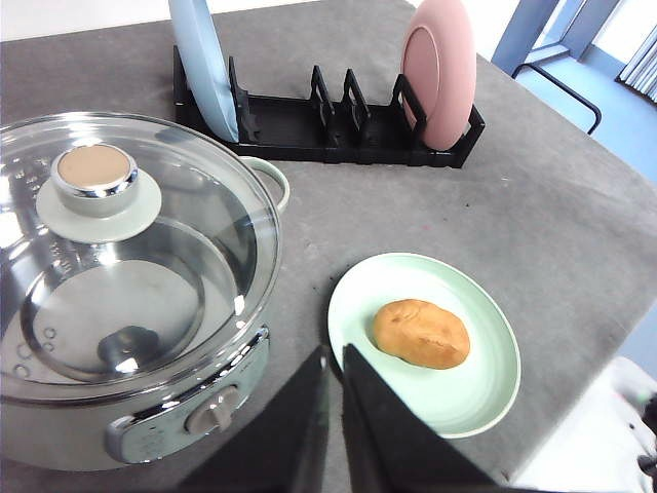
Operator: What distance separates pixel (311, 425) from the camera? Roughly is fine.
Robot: The range from the camera to pixel (311, 425) is 9 centimeters.
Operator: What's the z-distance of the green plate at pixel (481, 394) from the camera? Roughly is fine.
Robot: Looking through the camera, the green plate at pixel (481, 394) is about 46 centimeters away.
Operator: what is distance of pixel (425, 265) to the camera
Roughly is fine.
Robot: The z-distance from the camera to pixel (425, 265) is 54 centimeters.
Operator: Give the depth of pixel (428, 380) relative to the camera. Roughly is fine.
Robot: Pixel (428, 380) has a depth from the camera of 46 centimeters.
